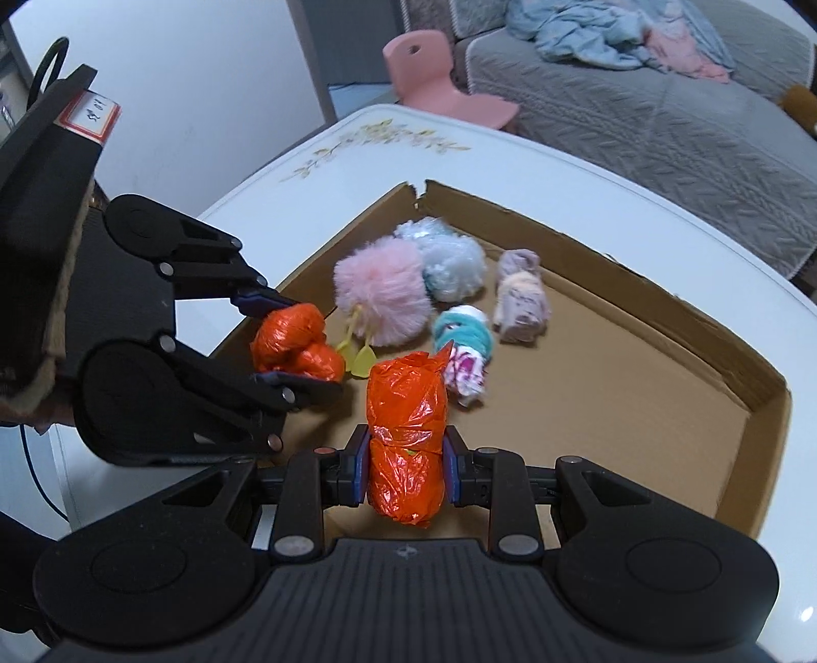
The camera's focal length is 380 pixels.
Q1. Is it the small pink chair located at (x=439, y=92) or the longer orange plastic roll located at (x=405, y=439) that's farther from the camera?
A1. The small pink chair.

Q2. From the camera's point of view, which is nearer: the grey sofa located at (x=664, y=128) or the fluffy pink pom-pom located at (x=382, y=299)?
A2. The fluffy pink pom-pom.

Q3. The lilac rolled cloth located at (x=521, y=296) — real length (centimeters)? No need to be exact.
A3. 6 cm.

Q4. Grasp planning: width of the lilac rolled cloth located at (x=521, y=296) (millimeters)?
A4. 33 mm.

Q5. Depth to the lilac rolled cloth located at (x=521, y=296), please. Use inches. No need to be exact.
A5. 9 in.

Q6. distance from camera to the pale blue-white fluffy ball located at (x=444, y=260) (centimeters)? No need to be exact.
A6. 23 cm.

